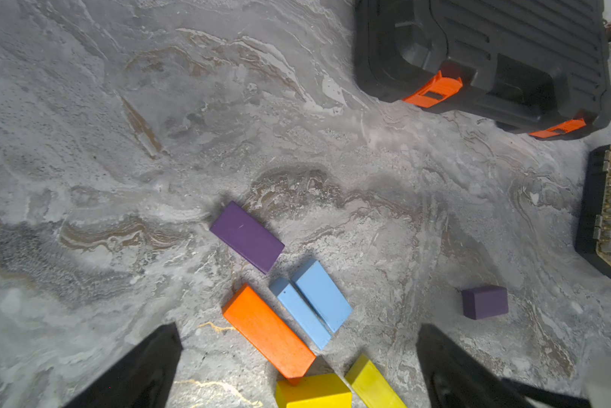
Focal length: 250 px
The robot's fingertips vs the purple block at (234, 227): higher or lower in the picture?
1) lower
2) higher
1
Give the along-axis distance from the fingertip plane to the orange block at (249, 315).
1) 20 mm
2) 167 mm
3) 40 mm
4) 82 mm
4
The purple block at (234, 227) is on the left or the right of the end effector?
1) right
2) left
2
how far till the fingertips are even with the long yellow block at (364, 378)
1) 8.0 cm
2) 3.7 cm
1
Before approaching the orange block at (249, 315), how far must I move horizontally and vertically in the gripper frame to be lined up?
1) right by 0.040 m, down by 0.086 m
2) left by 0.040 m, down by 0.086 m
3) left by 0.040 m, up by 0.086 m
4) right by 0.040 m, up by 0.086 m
2
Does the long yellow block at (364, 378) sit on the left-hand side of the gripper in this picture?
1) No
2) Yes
1
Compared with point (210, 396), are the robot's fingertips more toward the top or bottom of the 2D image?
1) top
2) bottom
1
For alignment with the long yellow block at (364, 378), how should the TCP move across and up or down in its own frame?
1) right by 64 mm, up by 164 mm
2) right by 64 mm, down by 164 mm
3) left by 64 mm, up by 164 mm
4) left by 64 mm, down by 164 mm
2
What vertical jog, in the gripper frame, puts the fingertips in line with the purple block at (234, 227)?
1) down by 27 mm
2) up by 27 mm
1
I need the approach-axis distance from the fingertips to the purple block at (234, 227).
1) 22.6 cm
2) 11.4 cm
2
